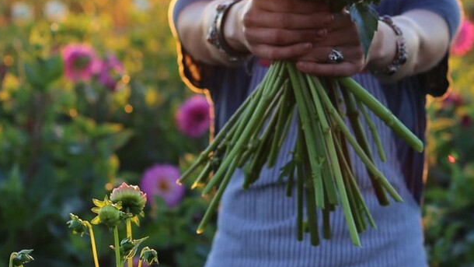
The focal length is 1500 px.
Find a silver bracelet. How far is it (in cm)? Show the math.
Position in the image: (220, 33)
Opposite edges: (216, 5), (230, 61)
Apparent size = √((230 − 216)² + (61 − 5)²) = 58 px
Real size ≈ 6.7 cm
Distance = focal length × real size ÷ apparent size = 1500 × 6.7 ÷ 58 = 173.3 cm
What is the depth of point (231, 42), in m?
1.75
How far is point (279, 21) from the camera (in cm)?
157.5
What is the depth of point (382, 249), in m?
1.77
